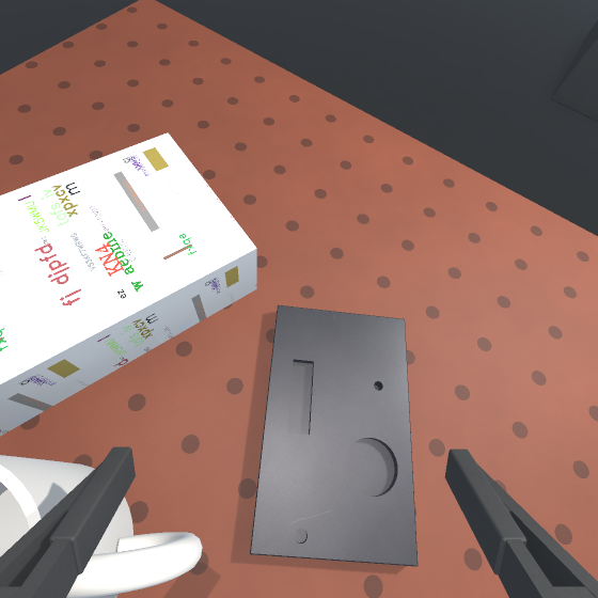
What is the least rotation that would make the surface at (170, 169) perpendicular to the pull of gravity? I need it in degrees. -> About 0°.
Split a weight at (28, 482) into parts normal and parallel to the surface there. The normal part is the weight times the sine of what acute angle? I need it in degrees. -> About 1°.
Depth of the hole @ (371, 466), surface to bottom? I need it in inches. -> About 0.2 inches.
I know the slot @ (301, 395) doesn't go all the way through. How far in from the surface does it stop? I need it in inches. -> About 0.2 inches.
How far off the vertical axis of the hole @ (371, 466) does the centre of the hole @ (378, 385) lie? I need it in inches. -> About 1.5 inches.
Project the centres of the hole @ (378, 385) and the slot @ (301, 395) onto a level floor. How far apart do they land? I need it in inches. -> About 1.6 inches.
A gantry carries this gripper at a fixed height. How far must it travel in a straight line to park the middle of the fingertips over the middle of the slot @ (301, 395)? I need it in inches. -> About 1.4 inches.
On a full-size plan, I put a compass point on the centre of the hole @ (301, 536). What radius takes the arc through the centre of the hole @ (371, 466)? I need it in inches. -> About 1.7 inches.
